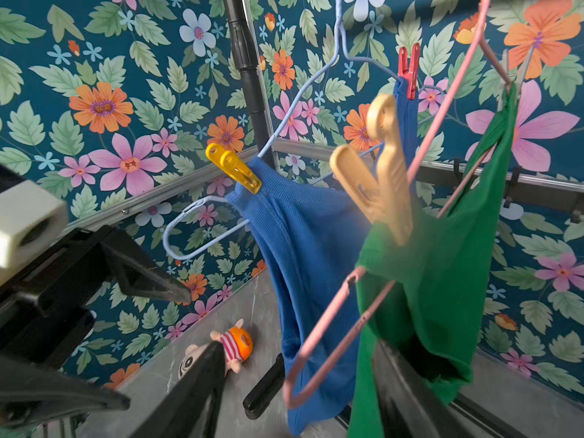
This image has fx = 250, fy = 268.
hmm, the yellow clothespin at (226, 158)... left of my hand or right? Left.
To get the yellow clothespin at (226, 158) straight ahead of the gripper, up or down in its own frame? Up.
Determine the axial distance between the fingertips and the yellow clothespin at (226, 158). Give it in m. 0.111m.
